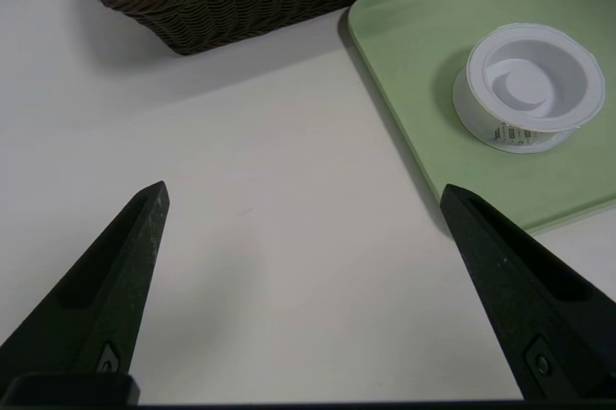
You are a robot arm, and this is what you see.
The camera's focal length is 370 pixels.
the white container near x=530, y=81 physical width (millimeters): 101
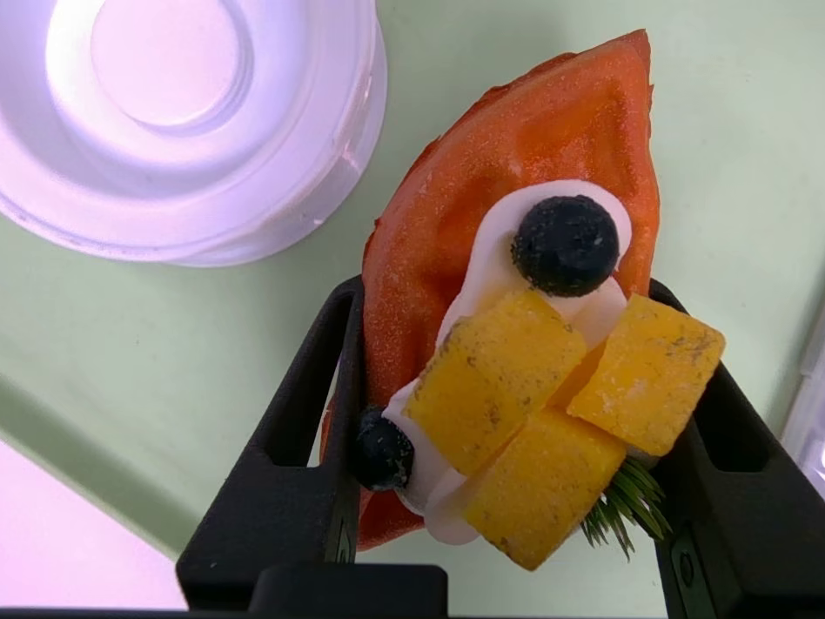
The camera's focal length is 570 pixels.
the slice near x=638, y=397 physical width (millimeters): 15
